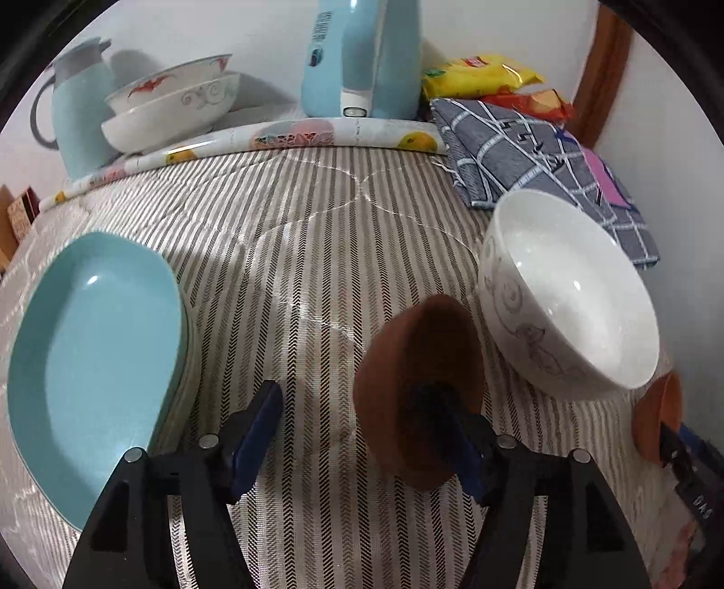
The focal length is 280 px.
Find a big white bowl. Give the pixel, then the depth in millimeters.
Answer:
[574, 294], 137 millimeters

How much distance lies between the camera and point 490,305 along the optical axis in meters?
0.113

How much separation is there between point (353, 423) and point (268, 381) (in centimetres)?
4.1

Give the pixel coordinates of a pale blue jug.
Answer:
[77, 108]

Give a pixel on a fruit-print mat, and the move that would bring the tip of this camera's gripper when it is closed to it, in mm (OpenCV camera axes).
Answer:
(280,136), offset (-72, -202, 84)

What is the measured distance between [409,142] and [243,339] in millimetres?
228

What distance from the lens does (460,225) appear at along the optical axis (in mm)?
189

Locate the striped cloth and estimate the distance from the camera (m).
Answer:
(289, 253), 0.163 m

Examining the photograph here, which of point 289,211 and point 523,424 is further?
point 289,211

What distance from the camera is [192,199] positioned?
19.1 centimetres

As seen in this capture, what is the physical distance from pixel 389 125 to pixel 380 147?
27 mm

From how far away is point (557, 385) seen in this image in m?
0.091

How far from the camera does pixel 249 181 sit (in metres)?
0.203

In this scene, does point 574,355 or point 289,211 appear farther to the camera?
point 289,211

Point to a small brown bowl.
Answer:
(418,362)

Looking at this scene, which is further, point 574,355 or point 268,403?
point 268,403

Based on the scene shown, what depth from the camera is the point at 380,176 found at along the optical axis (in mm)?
214

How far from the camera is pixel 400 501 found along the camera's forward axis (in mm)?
98

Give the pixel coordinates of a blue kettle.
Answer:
(362, 59)

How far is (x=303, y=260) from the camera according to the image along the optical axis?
161 mm

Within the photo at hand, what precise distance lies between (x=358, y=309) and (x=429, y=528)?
113 mm

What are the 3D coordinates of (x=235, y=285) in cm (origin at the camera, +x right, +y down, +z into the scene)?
(-7.0, -1.7, 14.9)

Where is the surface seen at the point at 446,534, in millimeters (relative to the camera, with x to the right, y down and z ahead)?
(39, 96, 89)
